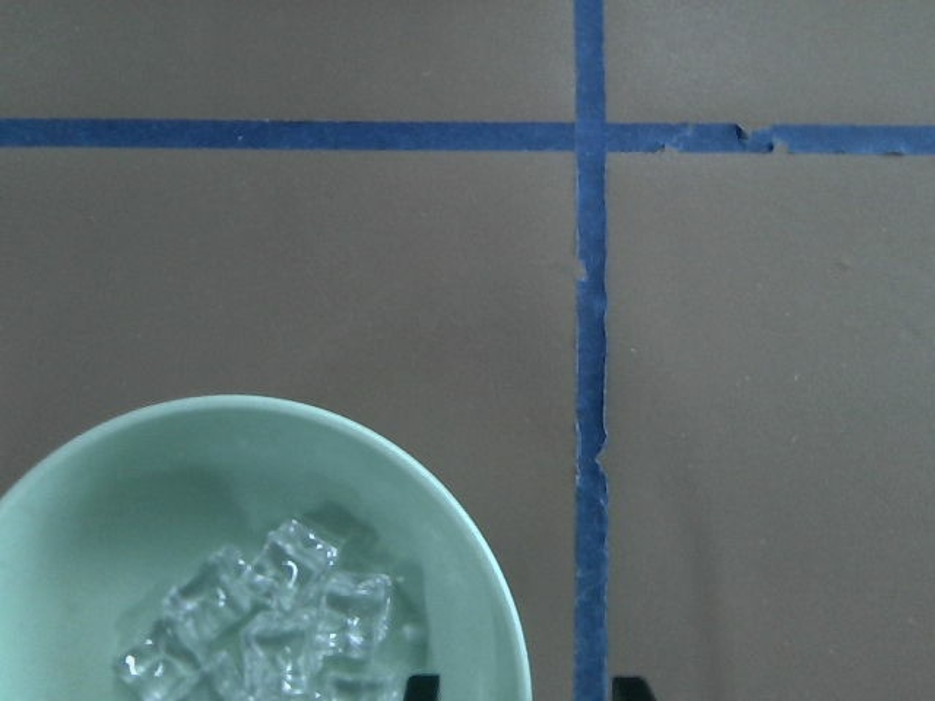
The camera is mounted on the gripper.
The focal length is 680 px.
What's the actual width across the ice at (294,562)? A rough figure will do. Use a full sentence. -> Width-wise, the ice at (294,562) comes in at 19 millimeters.
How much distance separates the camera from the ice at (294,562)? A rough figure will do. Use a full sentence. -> The camera sees the ice at (294,562) at a depth of 195 millimeters.
